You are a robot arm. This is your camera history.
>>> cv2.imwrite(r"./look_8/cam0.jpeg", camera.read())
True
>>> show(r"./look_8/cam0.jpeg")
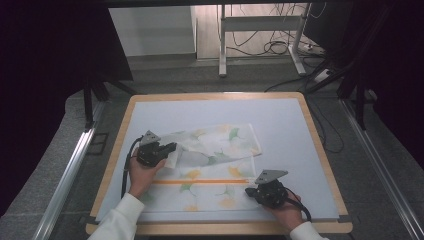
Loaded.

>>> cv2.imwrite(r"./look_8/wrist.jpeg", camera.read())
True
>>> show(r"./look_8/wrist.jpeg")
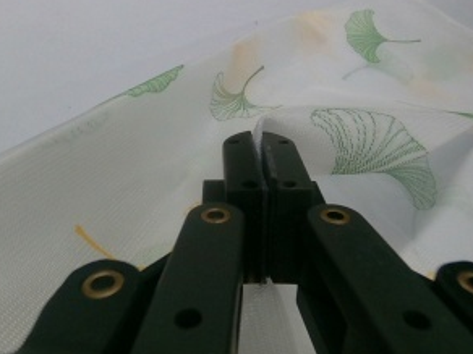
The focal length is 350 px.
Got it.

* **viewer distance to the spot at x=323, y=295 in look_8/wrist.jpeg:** 0.07 m.
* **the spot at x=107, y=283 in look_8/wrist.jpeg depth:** 0.06 m.
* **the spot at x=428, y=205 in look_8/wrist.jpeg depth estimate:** 0.19 m.
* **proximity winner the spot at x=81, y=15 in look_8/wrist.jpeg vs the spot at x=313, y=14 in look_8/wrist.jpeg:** The spot at x=81, y=15 in look_8/wrist.jpeg.
